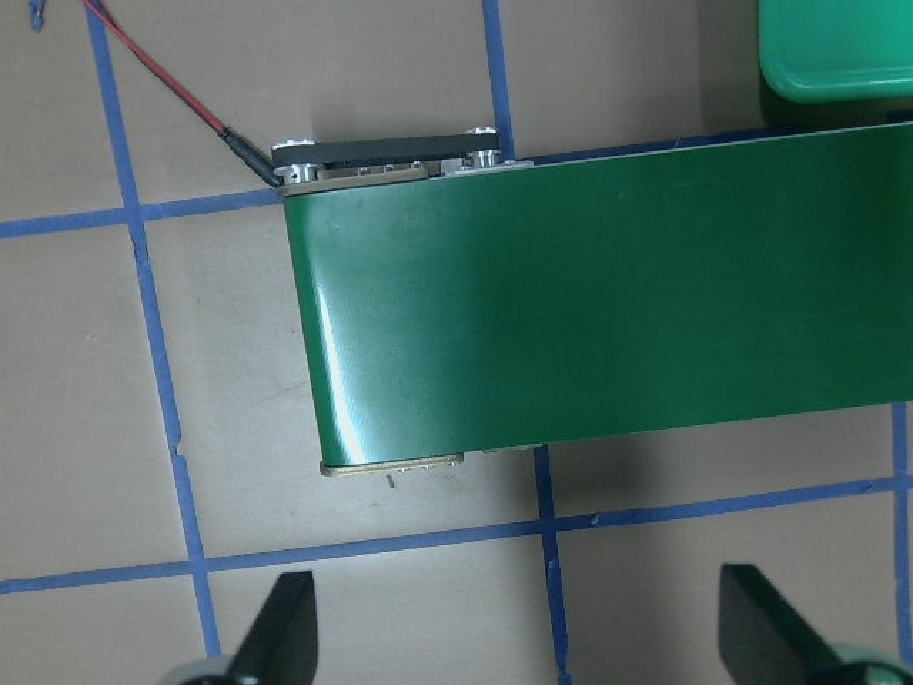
Is the black connector near x=243, y=149 on the left or right of the gripper as seen in the photo? Answer: left
